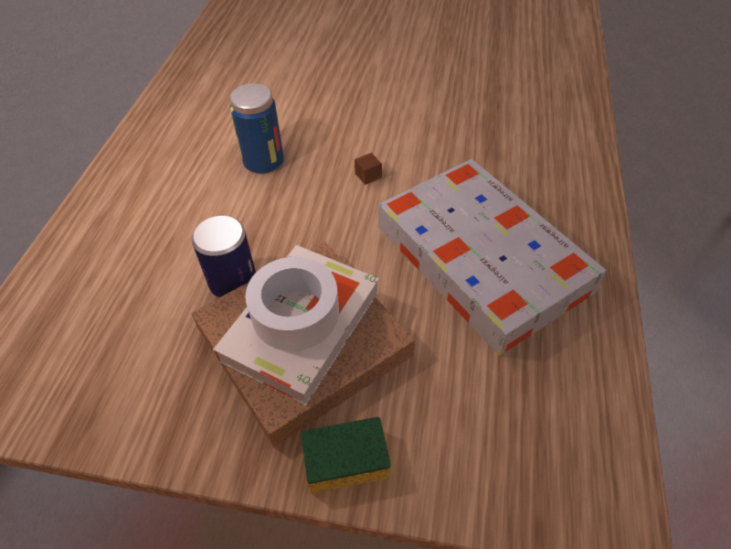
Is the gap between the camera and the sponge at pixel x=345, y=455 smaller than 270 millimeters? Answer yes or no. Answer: No.
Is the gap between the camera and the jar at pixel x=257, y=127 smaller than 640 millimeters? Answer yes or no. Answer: No.
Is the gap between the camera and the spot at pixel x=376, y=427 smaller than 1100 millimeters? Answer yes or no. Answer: Yes.
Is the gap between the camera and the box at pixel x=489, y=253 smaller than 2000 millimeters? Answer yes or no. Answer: Yes.
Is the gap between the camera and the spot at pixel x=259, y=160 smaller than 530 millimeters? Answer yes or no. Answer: No.
